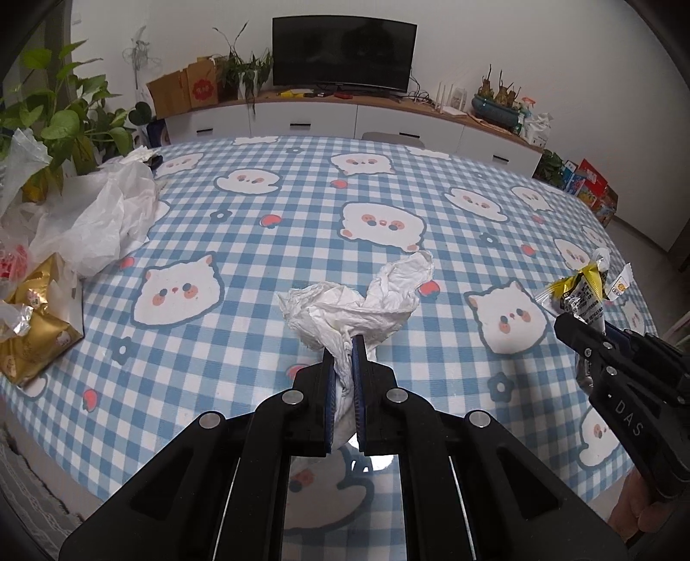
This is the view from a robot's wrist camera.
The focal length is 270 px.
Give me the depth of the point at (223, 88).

1017 mm

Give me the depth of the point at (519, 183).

438 mm

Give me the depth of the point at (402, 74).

1046 mm

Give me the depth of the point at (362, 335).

112 mm

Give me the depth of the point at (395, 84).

1102 mm

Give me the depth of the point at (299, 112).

1136 mm

